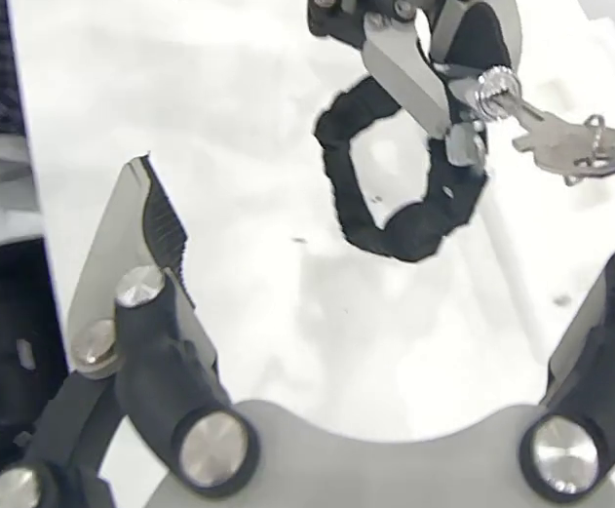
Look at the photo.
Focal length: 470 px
Q: What's the depth to the spot at x=29, y=119, in cm?
A: 48.1
Q: How far are the spot at x=541, y=41 and the spot at x=29, y=119 from each other, in cm?
A: 51.8
Q: How far does the camera sit from the spot at x=588, y=414, in cm?
A: 6.5
Q: I'd like to know the distance between the spot at x=588, y=414 and the spot at x=28, y=390. Give it in cm.
A: 89.4
Q: I'd like to know how much farther the spot at x=28, y=390 is than the spot at x=541, y=41 from where the camera is. Give it in cm.
A: 40.0
